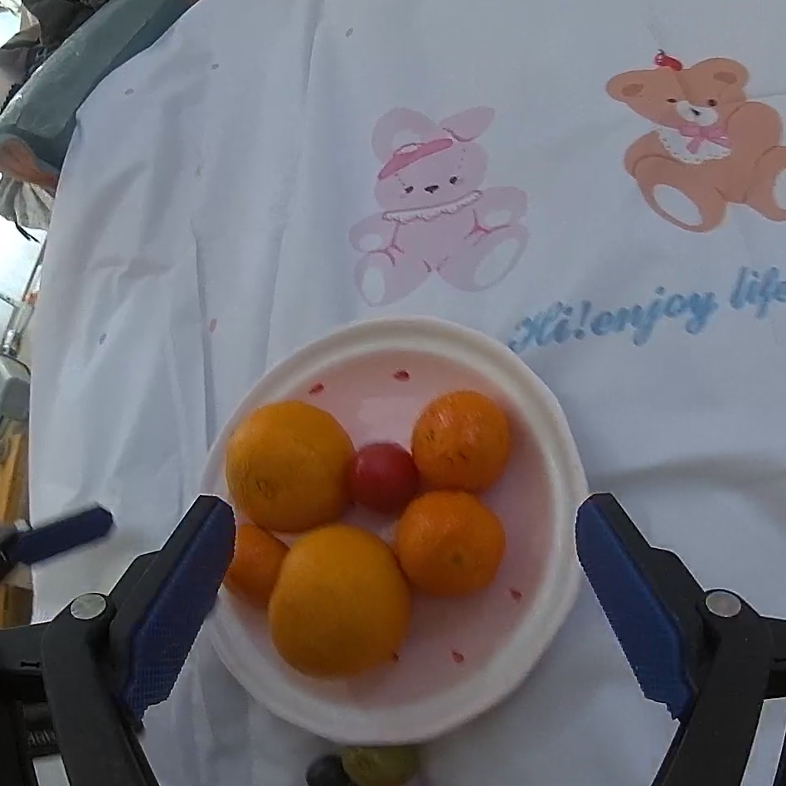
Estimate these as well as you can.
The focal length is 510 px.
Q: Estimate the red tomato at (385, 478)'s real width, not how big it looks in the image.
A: That'd be about 29 millimeters.
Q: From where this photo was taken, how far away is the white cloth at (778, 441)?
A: About 159 millimeters.
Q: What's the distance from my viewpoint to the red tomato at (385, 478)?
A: The red tomato at (385, 478) sits about 212 millimeters away.
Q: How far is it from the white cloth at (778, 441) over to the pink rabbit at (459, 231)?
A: About 197 millimeters.
